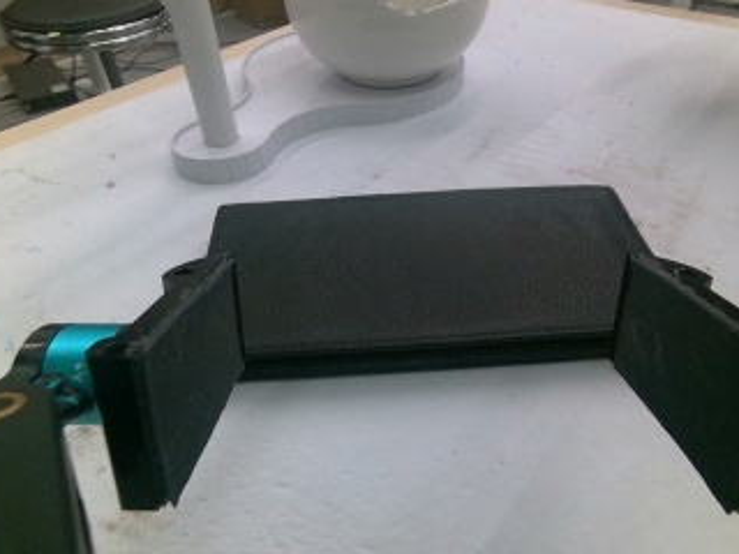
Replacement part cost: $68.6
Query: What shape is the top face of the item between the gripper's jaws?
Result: Roughly rectangular
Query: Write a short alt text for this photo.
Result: A gripper's jaws around a dark leathery case on a white tabletop.
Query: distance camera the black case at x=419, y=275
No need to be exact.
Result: It's about 8 inches away.
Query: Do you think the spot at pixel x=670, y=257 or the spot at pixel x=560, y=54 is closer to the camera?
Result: The spot at pixel x=670, y=257, I think.
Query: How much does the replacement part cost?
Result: $68.6
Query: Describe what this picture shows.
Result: Two black gripper jaws are on either side of a black, leather-textured case on a white table, with a white post on a curved base and a rounded white object behind it.
